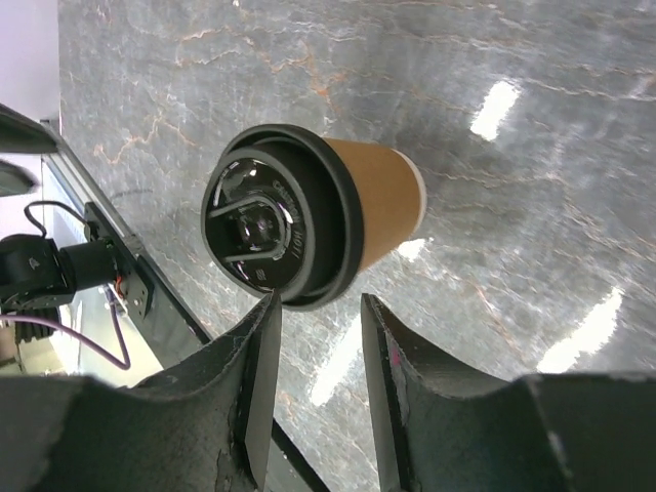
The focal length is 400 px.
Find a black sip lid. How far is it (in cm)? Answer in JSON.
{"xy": [283, 226], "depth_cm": 16.7}
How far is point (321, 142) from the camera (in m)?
0.17
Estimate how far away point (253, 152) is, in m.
0.17
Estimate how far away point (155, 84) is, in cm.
41.0
